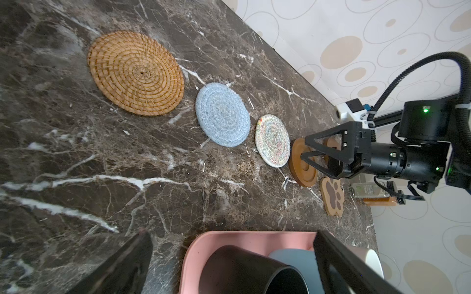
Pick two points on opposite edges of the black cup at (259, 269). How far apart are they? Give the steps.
Actual size ≈ 10.9 cm
Edge pixels: (202, 269), (296, 269)
Apparent size = 296 − 202 = 94 px
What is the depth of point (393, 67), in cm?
51.0
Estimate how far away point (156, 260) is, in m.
0.180
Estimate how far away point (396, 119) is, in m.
0.676
